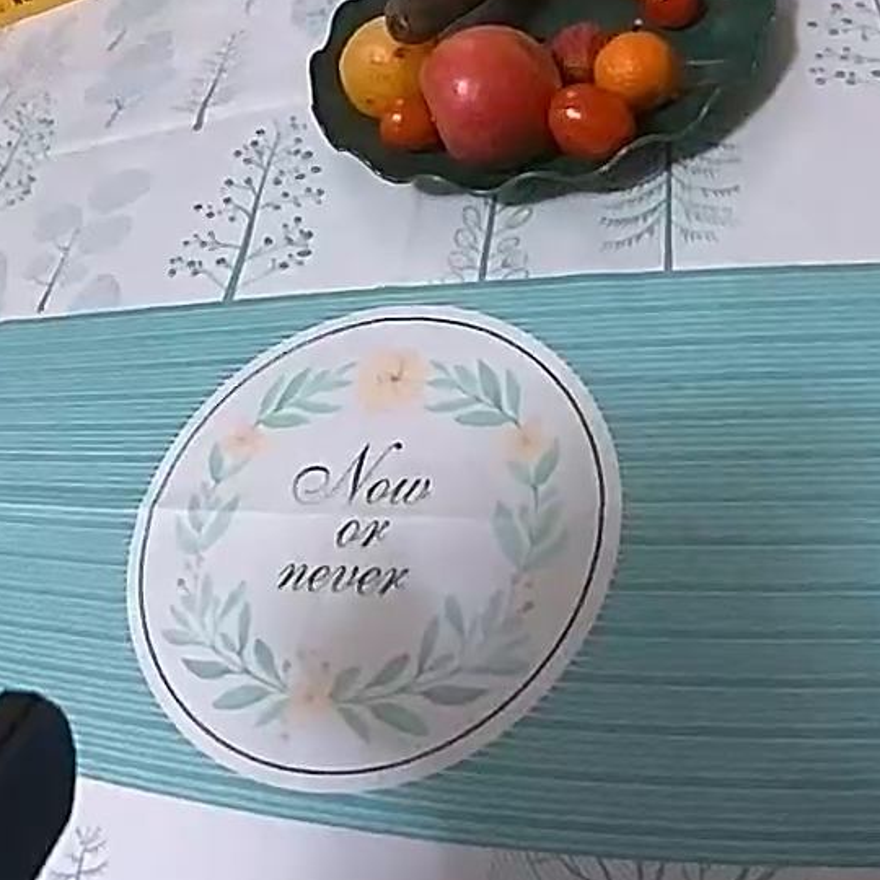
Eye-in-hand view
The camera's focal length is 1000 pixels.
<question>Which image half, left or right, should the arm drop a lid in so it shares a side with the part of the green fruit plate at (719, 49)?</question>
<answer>Right.</answer>
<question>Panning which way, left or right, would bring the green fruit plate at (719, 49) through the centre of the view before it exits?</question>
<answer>Right.</answer>
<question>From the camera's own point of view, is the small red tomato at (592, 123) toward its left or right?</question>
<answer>Right.</answer>
